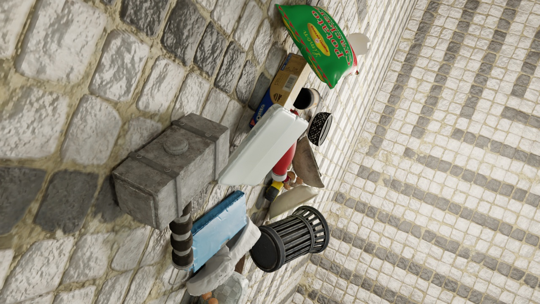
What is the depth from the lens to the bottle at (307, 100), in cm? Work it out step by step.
Edge pixels: (295, 99), (320, 99)
Actual size across the view ≈ 7.2 cm
Apparent size = 320 - 295 = 25 px
Focal length ≈ 390 px
Depth = focal length · actual size / apparent size = 390 · 7.2 / 25 = 112.3 cm
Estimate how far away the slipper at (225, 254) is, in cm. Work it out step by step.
Edge pixels: (257, 226), (193, 295)
Actual size across the view ≈ 22.5 cm
Apparent size = √((257 - 193)² + (295 - 226)²) = 94 px
Depth = focal length · actual size / apparent size = 390 · 22.5 / 94 = 93.4 cm
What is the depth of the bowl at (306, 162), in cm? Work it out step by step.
Edge pixels: (303, 136), (320, 188)
Actual size across the view ≈ 18.0 cm
Apparent size = √((320 - 303)² + (188 - 136)²) = 55 px
Depth = focal length · actual size / apparent size = 390 · 18.0 / 55 = 127.6 cm
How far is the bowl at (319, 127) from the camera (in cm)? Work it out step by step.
Edge pixels: (326, 112), (313, 144)
Actual size across the view ≈ 11.9 cm
Apparent size = √((326 - 313)² + (144 - 112)²) = 35 px
Depth = focal length · actual size / apparent size = 390 · 11.9 / 35 = 132.6 cm
